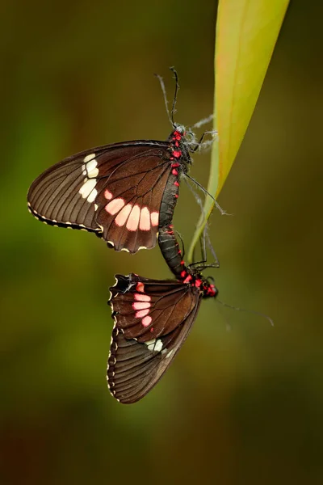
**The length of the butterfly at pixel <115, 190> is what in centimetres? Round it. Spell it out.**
Four centimetres

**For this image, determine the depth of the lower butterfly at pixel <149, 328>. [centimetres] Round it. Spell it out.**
Nineteen centimetres

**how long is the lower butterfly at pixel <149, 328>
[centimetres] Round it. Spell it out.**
Four centimetres

